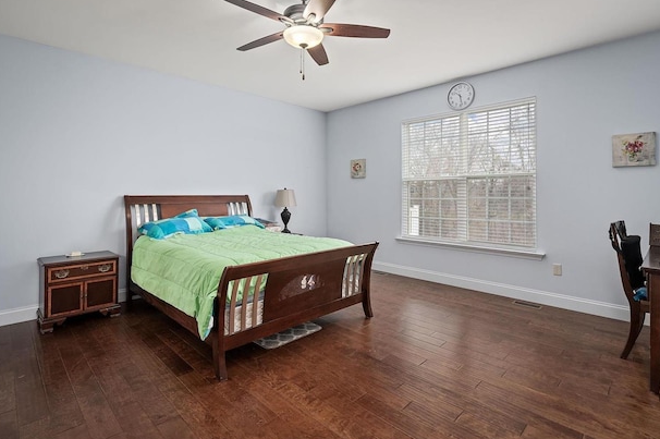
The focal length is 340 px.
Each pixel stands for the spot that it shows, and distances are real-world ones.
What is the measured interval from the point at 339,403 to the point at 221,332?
0.90 metres

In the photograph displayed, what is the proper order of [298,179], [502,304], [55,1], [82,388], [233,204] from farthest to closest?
1. [298,179]
2. [233,204]
3. [502,304]
4. [55,1]
5. [82,388]

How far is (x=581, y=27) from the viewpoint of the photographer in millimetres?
2982

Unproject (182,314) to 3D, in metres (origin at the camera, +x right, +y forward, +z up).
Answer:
(-1.16, 2.72, -0.74)

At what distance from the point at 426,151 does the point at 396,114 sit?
75cm

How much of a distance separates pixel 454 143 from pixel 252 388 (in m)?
3.79

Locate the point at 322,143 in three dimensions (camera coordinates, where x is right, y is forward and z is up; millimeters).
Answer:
(-125, 6185, 1375)

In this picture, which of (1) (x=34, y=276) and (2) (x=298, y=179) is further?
(2) (x=298, y=179)

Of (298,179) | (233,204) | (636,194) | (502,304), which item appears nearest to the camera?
(636,194)

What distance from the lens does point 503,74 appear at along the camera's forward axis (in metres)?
4.00

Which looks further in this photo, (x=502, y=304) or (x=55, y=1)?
(x=502, y=304)

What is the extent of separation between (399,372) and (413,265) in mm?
2753

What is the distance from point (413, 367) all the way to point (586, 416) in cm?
99

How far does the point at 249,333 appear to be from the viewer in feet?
8.30

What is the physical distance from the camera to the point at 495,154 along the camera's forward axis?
4154mm

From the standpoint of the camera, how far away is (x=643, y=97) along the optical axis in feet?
10.2

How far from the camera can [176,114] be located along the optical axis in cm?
437

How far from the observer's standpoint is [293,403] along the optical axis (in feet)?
6.74

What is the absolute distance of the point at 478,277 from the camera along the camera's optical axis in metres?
4.34

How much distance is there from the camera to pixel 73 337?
9.91 feet

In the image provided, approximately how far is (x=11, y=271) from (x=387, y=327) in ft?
11.9

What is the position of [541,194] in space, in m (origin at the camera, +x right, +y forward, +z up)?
(2.35, 3.79, 0.28)
